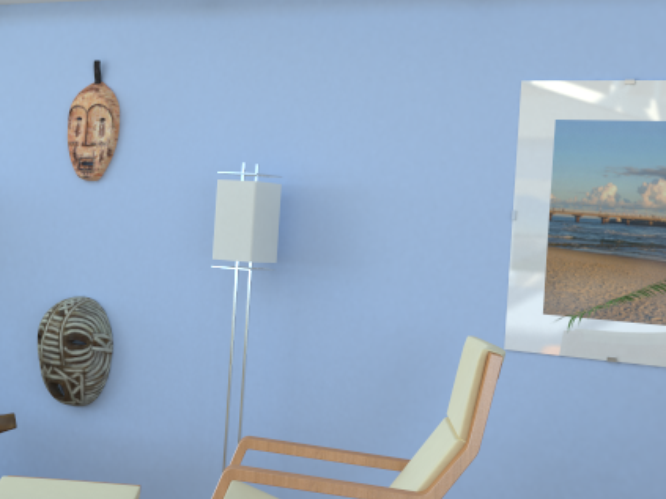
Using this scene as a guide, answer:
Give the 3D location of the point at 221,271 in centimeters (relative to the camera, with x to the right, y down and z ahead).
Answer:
(-44, 9, 552)

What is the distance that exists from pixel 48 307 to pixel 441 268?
6.20 ft

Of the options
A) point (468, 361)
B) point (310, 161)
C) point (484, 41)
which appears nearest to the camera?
point (468, 361)

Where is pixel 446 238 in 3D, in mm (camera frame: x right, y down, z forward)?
(405, -40, 5019)

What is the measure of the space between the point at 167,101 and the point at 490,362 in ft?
7.54

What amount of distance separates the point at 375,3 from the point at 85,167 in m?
1.48

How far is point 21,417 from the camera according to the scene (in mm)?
6052

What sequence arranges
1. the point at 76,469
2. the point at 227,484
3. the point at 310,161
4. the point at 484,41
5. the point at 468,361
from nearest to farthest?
1. the point at 227,484
2. the point at 468,361
3. the point at 484,41
4. the point at 310,161
5. the point at 76,469

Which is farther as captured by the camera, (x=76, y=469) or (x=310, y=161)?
(x=76, y=469)

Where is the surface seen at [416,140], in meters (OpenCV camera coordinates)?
(0.30, -0.40, 5.09)

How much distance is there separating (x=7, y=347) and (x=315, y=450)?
215 centimetres

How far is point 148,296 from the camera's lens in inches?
225

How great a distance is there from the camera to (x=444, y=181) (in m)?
5.03

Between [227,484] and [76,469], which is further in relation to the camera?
[76,469]

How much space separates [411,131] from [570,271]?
2.62 ft

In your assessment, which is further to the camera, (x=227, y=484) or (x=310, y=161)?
(x=310, y=161)

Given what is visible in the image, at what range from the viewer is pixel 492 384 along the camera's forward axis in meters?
3.89

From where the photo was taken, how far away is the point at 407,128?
511 cm

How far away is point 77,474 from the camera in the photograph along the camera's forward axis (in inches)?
231

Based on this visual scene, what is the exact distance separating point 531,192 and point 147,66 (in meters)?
1.79

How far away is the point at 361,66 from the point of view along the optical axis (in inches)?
205

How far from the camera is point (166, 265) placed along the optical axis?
5.66 metres

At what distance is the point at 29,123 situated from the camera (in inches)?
239
